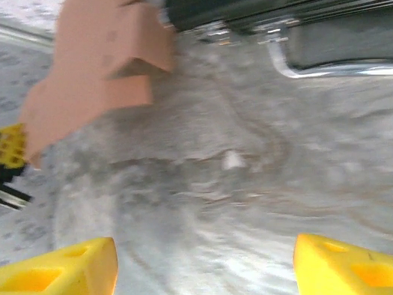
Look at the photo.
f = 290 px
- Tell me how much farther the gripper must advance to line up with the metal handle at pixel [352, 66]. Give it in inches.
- Around 4.7 in to go.
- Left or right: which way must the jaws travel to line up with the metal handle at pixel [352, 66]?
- Going by the photo, right.
